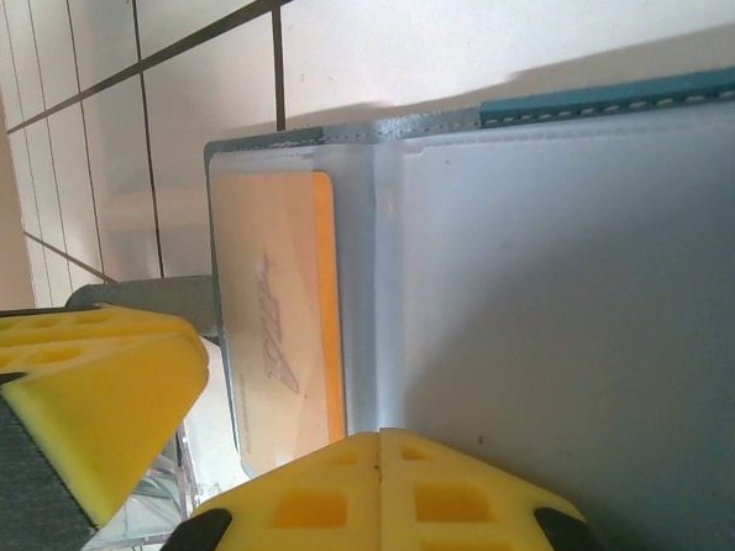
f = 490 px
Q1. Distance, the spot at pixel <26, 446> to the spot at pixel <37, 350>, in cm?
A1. 2.5 cm.

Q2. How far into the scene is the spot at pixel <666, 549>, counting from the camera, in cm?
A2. 6.0 cm.

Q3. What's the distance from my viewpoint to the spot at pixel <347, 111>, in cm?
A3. 10.4 cm.

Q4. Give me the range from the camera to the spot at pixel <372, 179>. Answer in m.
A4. 0.091 m.

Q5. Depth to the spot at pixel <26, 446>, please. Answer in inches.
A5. 3.6 in.

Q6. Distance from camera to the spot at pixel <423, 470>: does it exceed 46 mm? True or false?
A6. True.

